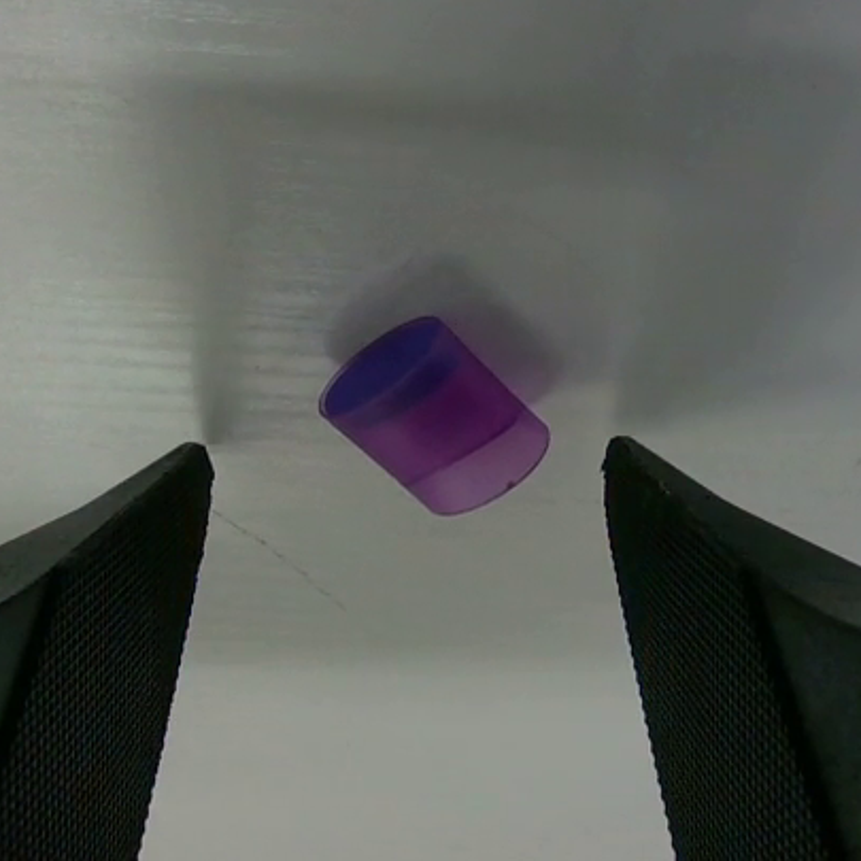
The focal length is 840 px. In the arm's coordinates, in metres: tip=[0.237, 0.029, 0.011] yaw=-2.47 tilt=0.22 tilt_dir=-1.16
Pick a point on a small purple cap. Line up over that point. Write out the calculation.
Small purple cap: at (413, 398)
Where the gripper would land: (400, 459)
Offset right in the picture ≈ 0.002 m
Offset up in the picture ≈ 0.020 m
Picture right, in the arm's axes = (cos(yaw), sin(yaw)) = (cos(-2.47), sin(-2.47)) = (-0.783, -0.622)
Picture up, in the arm's axes = (-sin(yaw), cos(yaw)) = (0.622, -0.783)
Move = offset right * picture right + offset up * picture up = 0.002 * (-0.783, -0.622) + 0.020 * (0.622, -0.783) = (0.011, -0.017) m
Target = tip + move = (0.237, 0.029) + (0.011, -0.017) = (0.248, 0.012) m
Length of the move = sqrt(0.011^2 + (-0.017)^2) = 0.02025 m
Lined up to begin with (within 0.02 m)? 0.02025 >= 0.02, so no
